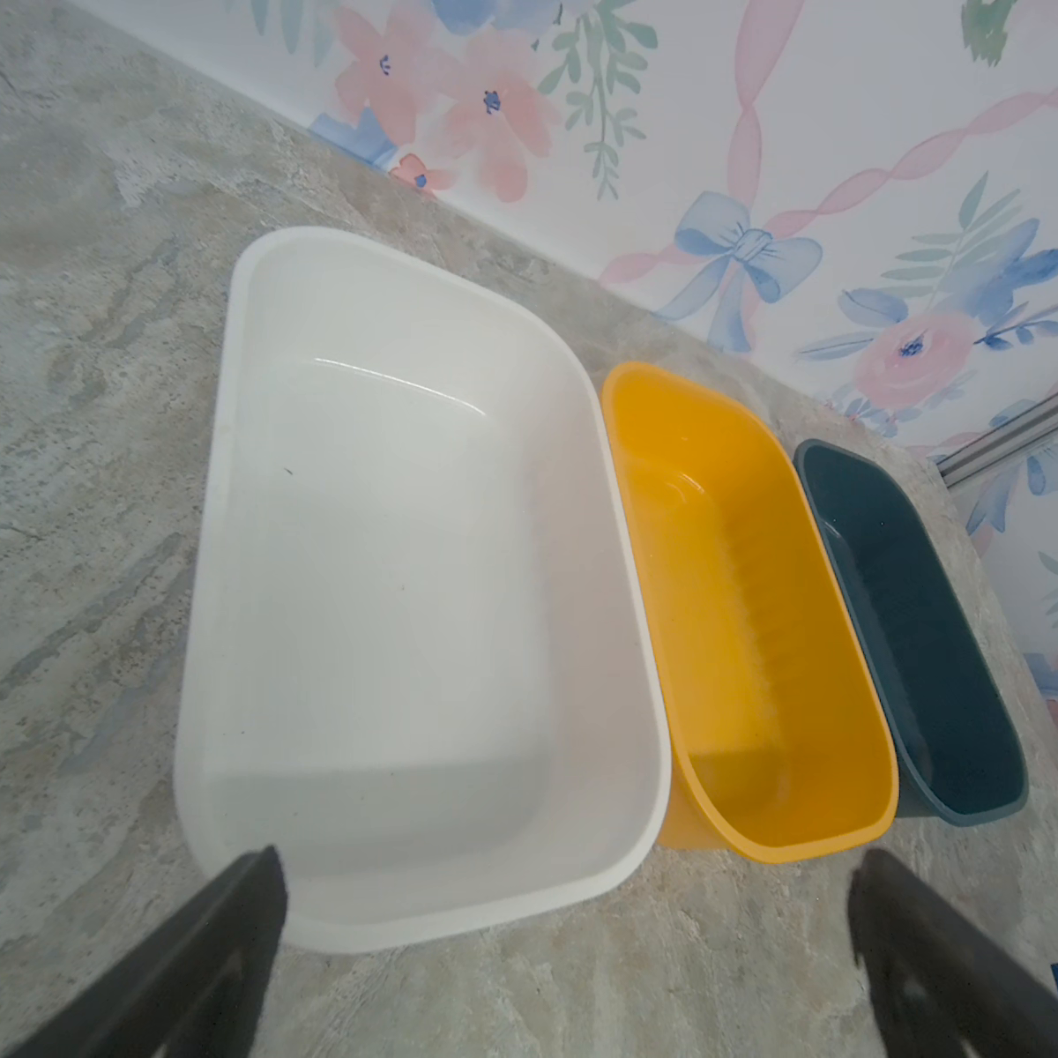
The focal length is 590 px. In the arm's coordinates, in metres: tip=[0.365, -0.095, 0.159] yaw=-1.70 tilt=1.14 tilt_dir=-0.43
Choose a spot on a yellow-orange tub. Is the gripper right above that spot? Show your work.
Yellow-orange tub: pixel (741, 567)
Going straight down, the gripper lands at: (387, 920)
Offset right in the image ≈ 0.232 m
Offset up in the image ≈ 0.201 m
Image right, in the arm's axes = (cos(yaw), sin(yaw)) = (cos(-1.70), sin(-1.70)) = (-0.129, -0.992)
Image up, in the arm's axes = (-sin(yaw), cos(yaw)) = (0.992, -0.129)
Move = offset right * image right + offset up * image up = 0.232 * (-0.129, -0.992) + 0.201 * (0.992, -0.129) = (0.169, -0.256) m
Goal = tip + move = (0.365, -0.095) + (0.169, -0.256) = (0.534, -0.351) m
Length of the move = sqrt(0.169^2 + (-0.256)^2) = 0.307 m
Lined up (within 0.02 m)? 0.307 >= 0.02, so no
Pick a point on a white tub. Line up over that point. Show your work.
White tub: pixel (245, 274)
Going straight down, the gripper lands at: (387, 920)
Offset right in the image ≈ -0.083 m
Offset up in the image ≈ 0.183 m
Image right, in the arm's axes = (cos(yaw), sin(yaw)) = (cos(-1.70), sin(-1.70)) = (-0.129, -0.992)
Image up, in the arm's axes = (-sin(yaw), cos(yaw)) = (0.992, -0.129)
Move = offset right * image right + offset up * image up = -0.083 * (-0.129, -0.992) + 0.183 * (0.992, -0.129) = (0.192, 0.059) m
Goal = tip + move = (0.365, -0.095) + (0.192, 0.059) = (0.557, -0.036) m
Length of the move = sqrt(0.192^2 + 0.059^2) = 0.201 m
Lined up already (within 0.02 m)? 0.201 >= 0.02, so no
